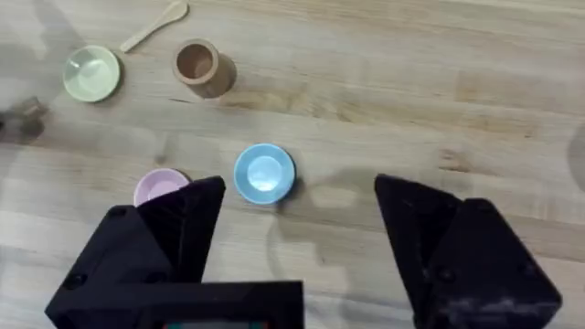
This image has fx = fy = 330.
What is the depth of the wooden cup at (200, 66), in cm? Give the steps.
True size ≈ 7.7 cm
Edge pixels: (178, 48), (228, 89)
Apparent size = √((228 - 178)² + (89 - 48)²) = 65 px
Depth = focal length · true size / apparent size = 330 · 7.7 / 65 = 39.1 cm
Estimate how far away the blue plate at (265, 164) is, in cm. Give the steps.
True size ≈ 7.7 cm
Edge pixels: (264, 143), (264, 204)
Apparent size = 204 - 143 = 61 px
Depth = focal length · true size / apparent size = 330 · 7.7 / 61 = 41.7 cm
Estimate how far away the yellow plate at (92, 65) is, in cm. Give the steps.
True size ≈ 8.0 cm
Edge pixels: (63, 74), (120, 74)
Apparent size = 120 - 63 = 57 px
Depth = focal length · true size / apparent size = 330 · 8.0 / 57 = 46.3 cm
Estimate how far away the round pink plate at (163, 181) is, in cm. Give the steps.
True size ≈ 6.4 cm
Edge pixels: (134, 192), (181, 173)
Apparent size = √((181 - 134)² + (192 - 173)²) = 51 px
Depth = focal length · true size / apparent size = 330 · 6.4 / 51 = 41.4 cm
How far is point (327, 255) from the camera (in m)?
0.423
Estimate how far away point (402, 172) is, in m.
0.428
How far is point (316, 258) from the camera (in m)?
0.424
